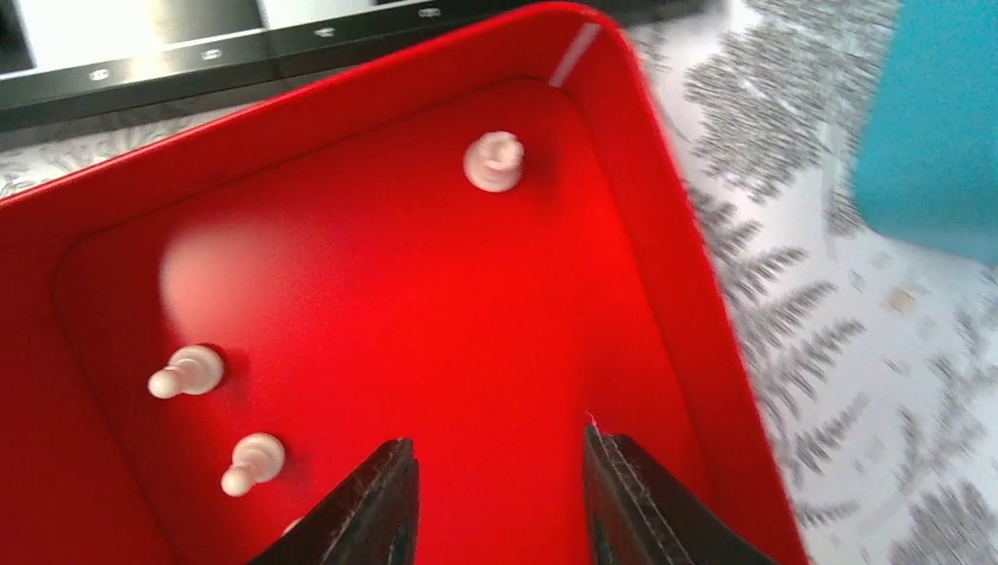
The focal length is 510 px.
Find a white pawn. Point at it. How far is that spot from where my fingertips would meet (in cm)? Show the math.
Where the fingertips would meet: pixel (511, 466), depth ≈ 9.5 cm
White pawn: pixel (192, 371), depth ≈ 15.4 cm
Ahead = object depth - fingertip depth = 15.4 - 9.5 = 5.9 cm
Right of the fingertips ≈ -9.7 cm
Down from the fingertips ≈ -0.8 cm
Distance = √(ahead² + right² + down²) = √(5.9² + (-9.7)² + (-0.8)²) = 11.4 cm
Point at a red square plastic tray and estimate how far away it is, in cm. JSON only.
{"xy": [448, 314], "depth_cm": 17.1}
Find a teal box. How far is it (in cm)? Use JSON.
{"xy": [926, 159], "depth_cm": 15.6}
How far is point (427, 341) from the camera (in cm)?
17.1
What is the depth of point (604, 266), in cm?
17.6
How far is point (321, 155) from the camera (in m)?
0.163
